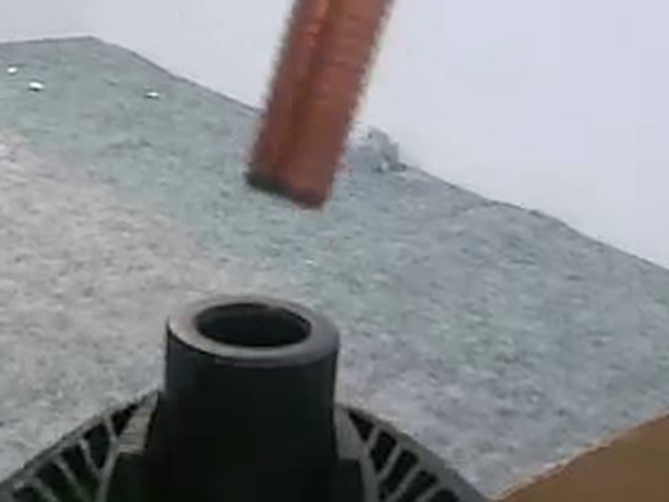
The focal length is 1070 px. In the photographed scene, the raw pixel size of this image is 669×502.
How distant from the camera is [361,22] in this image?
0.10 metres

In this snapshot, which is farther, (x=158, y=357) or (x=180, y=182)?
(x=180, y=182)

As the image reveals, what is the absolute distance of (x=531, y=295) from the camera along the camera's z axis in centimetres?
43.7

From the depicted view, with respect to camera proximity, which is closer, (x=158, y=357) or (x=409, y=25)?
(x=158, y=357)

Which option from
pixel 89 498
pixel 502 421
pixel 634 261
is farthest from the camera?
pixel 634 261

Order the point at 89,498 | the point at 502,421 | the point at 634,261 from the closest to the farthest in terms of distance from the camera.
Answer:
the point at 89,498
the point at 502,421
the point at 634,261

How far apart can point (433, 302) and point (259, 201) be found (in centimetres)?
11.4

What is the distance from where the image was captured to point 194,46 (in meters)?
0.66

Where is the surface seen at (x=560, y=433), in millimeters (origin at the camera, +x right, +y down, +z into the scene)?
(70, 57, 339)

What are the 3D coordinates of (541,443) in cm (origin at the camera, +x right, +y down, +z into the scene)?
(6.3, 5.9, 33.3)

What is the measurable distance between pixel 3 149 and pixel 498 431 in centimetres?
29.1

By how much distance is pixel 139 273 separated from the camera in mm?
404

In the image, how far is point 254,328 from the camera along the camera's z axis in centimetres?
12.3

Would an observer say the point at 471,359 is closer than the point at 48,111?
Yes

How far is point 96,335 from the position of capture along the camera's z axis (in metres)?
0.36

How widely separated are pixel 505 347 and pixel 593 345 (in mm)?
37

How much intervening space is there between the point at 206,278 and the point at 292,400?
11.78 inches

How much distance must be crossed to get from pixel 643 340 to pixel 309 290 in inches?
5.06

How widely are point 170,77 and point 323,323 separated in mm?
577

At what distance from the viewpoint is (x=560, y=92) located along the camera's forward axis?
1.654ft

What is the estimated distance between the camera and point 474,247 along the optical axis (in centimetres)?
47.8

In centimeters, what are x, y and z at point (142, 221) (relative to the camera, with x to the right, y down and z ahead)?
(-8.1, -1.3, 45.3)

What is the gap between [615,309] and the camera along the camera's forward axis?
436mm
